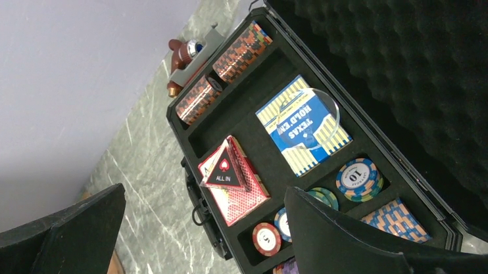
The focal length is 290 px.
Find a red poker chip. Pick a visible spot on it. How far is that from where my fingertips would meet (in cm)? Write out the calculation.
Where the fingertips would meet: at (203, 192), depth ≈ 14.9 cm
Red poker chip: at (266, 236), depth ≈ 34.0 cm
Forward = object depth - fingertip depth = 34.0 - 14.9 = 19.1 cm
Right of the fingertips ≈ 6.7 cm
Down from the fingertips ≈ 7.8 cm
Total distance = sqrt(forward^2 + right^2 + down^2) = sqrt(19.1^2 + 6.7^2 + 7.8^2) = 21.7 cm
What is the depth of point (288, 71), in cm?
34.3
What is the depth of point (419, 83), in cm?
22.6
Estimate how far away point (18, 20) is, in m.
0.385
